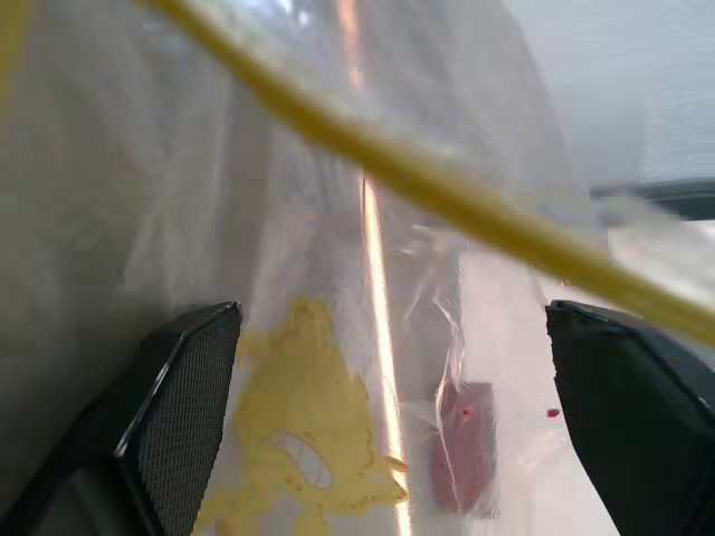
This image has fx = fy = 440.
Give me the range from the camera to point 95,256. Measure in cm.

7.6

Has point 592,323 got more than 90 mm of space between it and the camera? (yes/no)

No.

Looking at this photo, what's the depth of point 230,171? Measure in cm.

10.1

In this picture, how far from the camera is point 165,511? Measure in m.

0.064

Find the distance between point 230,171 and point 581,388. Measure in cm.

8.8

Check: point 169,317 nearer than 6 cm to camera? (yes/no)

No.

